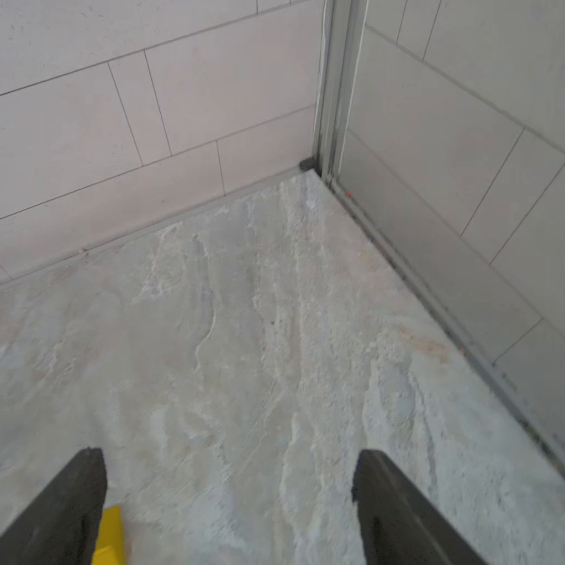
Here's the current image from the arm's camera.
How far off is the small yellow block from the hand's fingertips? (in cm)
24.6
